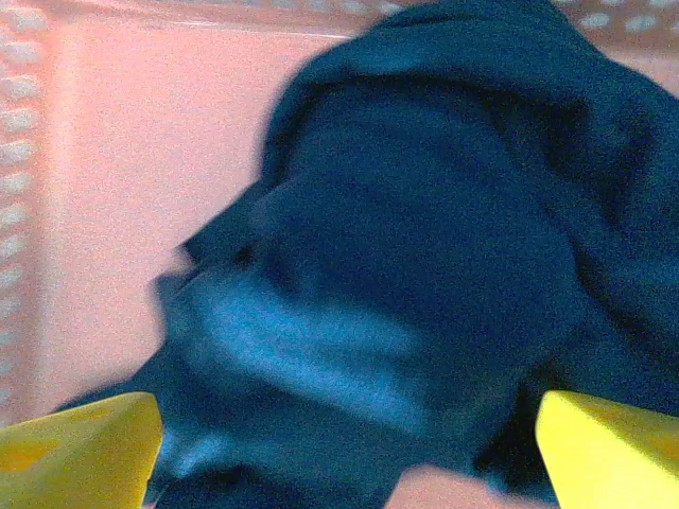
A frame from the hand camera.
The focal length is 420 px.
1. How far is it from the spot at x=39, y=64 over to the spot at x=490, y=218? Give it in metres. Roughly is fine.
I get 0.24 meters.
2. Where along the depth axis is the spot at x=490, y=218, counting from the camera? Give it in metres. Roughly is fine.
Somewhere near 0.10 meters.
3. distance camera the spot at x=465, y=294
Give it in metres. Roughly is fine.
Estimated at 0.10 meters.
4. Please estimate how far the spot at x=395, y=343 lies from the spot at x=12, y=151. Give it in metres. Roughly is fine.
It's about 0.24 meters.
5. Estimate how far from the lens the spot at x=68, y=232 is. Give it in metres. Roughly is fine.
Approximately 0.22 meters.
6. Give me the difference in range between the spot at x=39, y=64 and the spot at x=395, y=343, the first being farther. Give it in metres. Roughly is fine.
About 0.12 meters.
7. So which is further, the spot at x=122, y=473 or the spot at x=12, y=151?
The spot at x=12, y=151 is farther.
